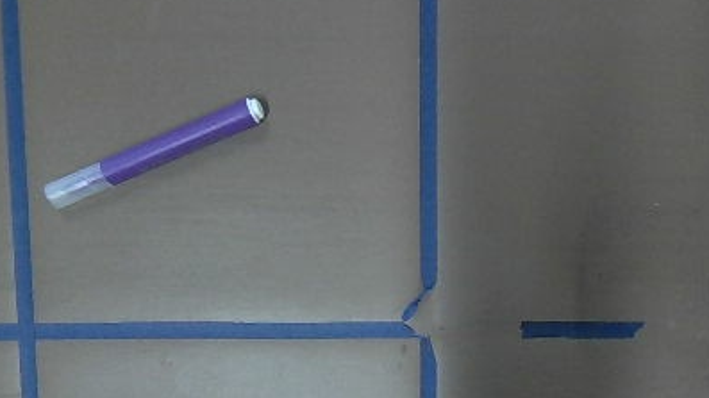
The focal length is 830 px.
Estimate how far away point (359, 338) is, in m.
0.496
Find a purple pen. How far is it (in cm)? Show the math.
Location: (241, 115)
Opposite edges: (48, 198), (263, 105)
Apparent span = sqrt((263 - 48)**2 + (198 - 105)**2) = 234 px
Real span ~ 13.5 cm
Distance from the camera = focal length * real span / apparent span = 830 * 13.5 / 234 = 47.9 cm
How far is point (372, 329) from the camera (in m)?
0.496
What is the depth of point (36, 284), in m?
0.489
